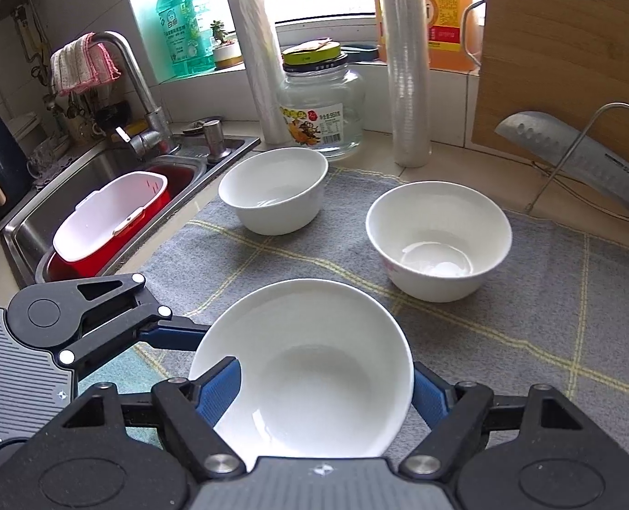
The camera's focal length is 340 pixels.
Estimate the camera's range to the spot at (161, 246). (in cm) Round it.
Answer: I'd estimate 36 cm.
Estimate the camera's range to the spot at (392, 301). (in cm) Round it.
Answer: I'd estimate 27 cm.
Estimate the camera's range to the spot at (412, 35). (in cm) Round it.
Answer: I'd estimate 29 cm.
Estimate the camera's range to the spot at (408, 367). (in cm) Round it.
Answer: I'd estimate 12 cm.
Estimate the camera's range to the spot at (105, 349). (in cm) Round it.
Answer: I'd estimate 13 cm.
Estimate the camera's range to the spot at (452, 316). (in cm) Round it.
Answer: I'd estimate 24 cm.
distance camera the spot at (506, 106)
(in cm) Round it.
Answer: The depth is 28 cm.
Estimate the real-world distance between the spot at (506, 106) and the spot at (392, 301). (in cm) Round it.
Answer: I get 23 cm.
